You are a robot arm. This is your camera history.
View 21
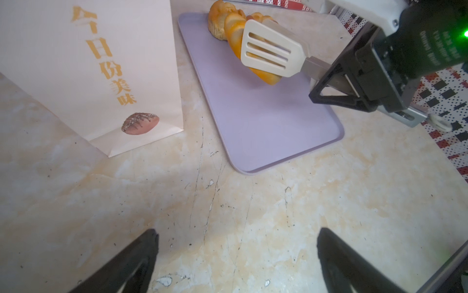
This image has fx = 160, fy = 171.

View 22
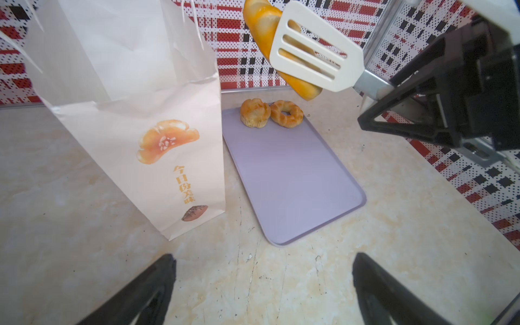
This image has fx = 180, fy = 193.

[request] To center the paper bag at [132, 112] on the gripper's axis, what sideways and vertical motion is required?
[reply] Left by 9.7cm / up by 5.6cm.
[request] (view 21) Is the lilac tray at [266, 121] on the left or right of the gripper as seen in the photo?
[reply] Right.
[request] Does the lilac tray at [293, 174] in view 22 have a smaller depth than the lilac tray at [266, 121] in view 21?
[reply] No.
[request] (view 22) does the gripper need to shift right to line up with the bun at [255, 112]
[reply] No.
